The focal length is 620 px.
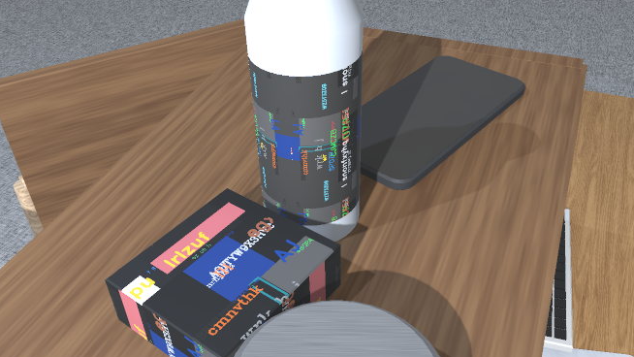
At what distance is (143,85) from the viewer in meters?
0.544

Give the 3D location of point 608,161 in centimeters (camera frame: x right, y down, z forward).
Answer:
(56.4, -3.3, 121.6)

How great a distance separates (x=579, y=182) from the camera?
1.167 m

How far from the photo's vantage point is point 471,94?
1.439 feet

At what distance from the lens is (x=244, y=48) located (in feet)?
1.714

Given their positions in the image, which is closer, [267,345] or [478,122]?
[267,345]

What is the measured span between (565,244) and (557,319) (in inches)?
6.50

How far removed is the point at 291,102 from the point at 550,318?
2.448 ft

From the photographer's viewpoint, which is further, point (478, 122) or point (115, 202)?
point (478, 122)

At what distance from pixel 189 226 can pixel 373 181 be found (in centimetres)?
12.2

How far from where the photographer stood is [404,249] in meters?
0.332

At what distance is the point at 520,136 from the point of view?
0.411 metres

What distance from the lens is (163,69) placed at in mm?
544

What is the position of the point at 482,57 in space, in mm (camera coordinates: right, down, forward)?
(132, -96, 499)

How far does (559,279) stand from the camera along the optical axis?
959mm

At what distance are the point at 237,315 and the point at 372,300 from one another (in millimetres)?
74

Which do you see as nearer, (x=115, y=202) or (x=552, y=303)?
(x=115, y=202)
